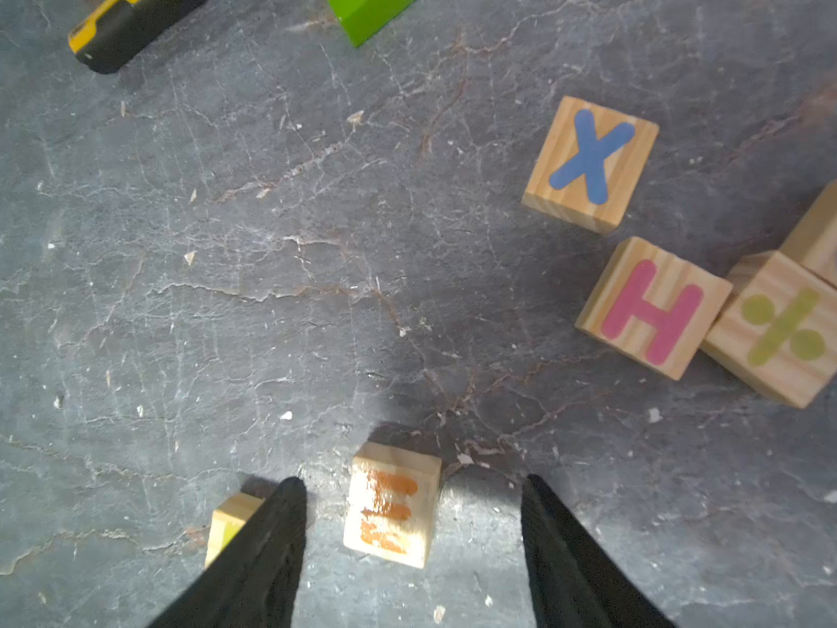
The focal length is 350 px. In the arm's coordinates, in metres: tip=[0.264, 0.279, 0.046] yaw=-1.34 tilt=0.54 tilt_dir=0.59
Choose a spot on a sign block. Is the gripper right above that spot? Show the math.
Sign block: at (396, 476)
Going straight down, the gripper lands at: (431, 466)
Offset right in the image: about -0.011 m
Offset up in the image: about -0.003 m
Image right, in the arm's axes = (cos(yaw), sin(yaw)) = (cos(-1.34), sin(-1.34)) = (0.229, -0.973)
Image up, in the arm's axes = (-sin(yaw), cos(yaw)) = (0.973, 0.229)
Move = offset right * image right + offset up * image up = -0.011 * (0.229, -0.973) + (-0.003) * (0.973, 0.229) = (-0.005, 0.010) m
Target = tip + move = (0.264, 0.279) + (-0.005, 0.010) = (0.259, 0.289) m
Length of the move = sqrt((-0.005)^2 + 0.010^2) = 0.011 m
Lined up (within 0.02 m)? 0.011 < 0.02, so yes
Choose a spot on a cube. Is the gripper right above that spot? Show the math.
Cube: at (787, 332)
Going straight down, the gripper lands at: (431, 466)
Offset right in the image: about 0.101 m
Offset up in the image: about 0.044 m
Image right, in the arm's axes = (cos(yaw), sin(yaw)) = (cos(-1.34), sin(-1.34)) = (0.229, -0.973)
Image up, in the arm's axes = (-sin(yaw), cos(yaw)) = (0.973, 0.229)
Move = offset right * image right + offset up * image up = 0.101 * (0.229, -0.973) + 0.044 * (0.973, 0.229) = (0.066, -0.088) m
Target = tip + move = (0.264, 0.279) + (0.066, -0.088) = (0.330, 0.191) m
Length of the move = sqrt(0.066^2 + (-0.088)^2) = 0.110 m
Lined up (within 0.02 m)? 0.110 >= 0.02, so no
